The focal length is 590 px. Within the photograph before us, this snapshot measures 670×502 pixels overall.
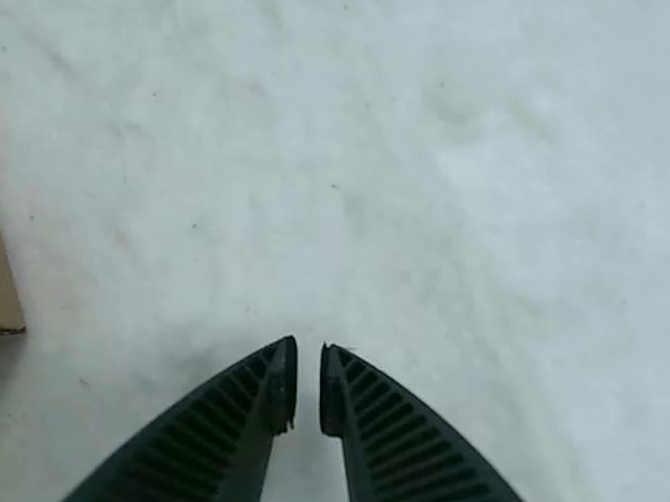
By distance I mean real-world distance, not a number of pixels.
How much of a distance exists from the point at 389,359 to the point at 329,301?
0.98 inches

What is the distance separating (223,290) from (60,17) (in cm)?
10.3

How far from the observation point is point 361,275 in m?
0.178

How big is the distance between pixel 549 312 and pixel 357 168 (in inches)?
2.86

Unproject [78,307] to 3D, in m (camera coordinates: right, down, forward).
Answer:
(-0.077, 0.017, 0.175)

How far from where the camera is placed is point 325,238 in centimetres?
17.9

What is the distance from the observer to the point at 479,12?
0.634ft

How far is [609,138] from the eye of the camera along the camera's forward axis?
19.0 centimetres

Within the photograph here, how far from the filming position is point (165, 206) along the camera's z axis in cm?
18.1

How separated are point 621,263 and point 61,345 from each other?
0.170m

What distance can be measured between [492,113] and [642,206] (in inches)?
2.13

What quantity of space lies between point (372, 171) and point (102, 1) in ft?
0.336

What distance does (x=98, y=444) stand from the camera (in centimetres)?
16.8

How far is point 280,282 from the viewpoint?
17.6 cm

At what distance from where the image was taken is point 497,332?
17.9cm

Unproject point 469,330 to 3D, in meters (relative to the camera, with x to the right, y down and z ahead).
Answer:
(0.040, 0.024, 0.178)

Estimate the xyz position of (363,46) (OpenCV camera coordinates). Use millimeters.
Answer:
(9, -65, 189)

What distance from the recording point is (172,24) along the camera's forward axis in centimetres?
18.9
